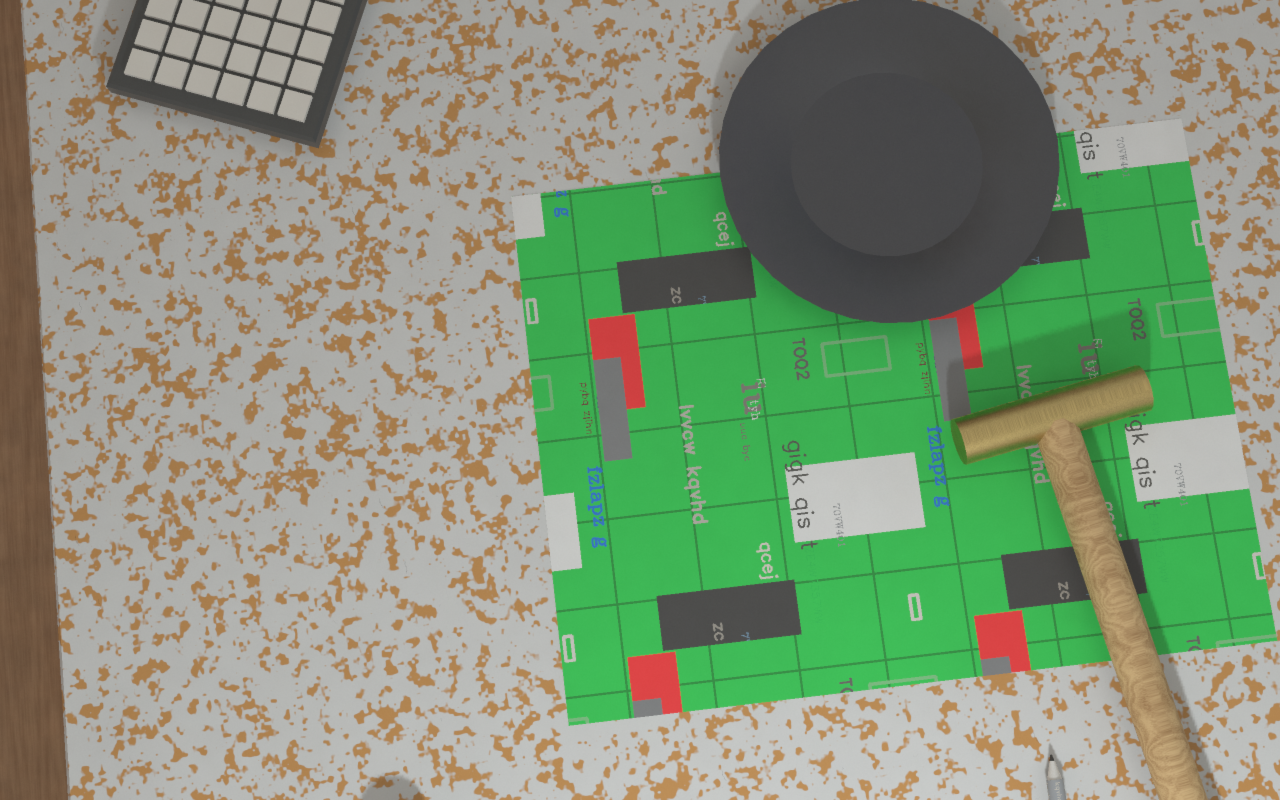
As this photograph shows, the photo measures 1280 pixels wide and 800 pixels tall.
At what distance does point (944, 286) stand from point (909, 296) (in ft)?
0.07

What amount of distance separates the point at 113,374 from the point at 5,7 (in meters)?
1.10

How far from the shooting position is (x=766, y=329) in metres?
1.04

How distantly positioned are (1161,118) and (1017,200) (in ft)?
0.34

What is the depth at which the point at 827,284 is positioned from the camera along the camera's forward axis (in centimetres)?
103.5

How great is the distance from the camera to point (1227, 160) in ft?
3.48

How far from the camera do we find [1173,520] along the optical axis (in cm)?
102.0

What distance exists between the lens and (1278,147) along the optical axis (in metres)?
1.06

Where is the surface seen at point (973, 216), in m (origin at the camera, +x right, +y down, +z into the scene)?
(0.194, -0.107, 1.049)

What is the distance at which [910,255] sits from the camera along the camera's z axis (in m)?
1.05

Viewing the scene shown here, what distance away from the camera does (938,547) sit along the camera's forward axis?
1018 mm

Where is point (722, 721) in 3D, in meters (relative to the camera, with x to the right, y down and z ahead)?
(0.046, 0.179, 1.002)

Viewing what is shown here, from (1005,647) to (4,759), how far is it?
3.960 feet

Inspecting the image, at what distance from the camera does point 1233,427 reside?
102.9 cm

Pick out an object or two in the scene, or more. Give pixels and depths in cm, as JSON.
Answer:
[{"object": "hammer", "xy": [1097, 546], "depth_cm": 99.2}]
